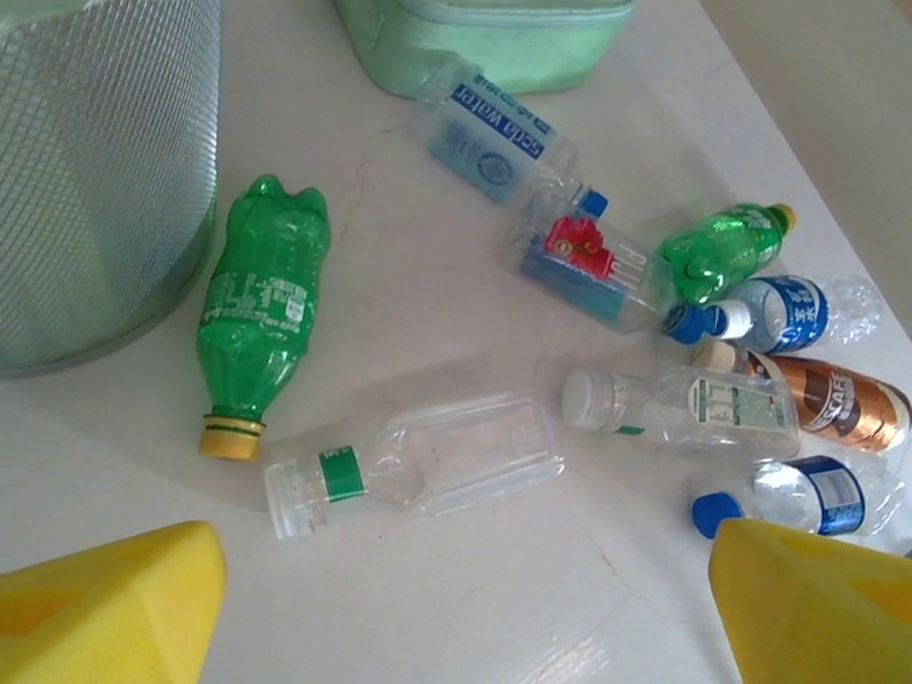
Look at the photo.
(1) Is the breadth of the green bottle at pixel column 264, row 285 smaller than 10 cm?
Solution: yes
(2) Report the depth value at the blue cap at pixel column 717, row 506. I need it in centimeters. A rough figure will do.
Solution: about 38 cm
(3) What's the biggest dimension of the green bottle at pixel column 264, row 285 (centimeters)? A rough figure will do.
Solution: about 15 cm
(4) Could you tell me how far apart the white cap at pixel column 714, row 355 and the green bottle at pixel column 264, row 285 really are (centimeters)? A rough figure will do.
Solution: about 33 cm
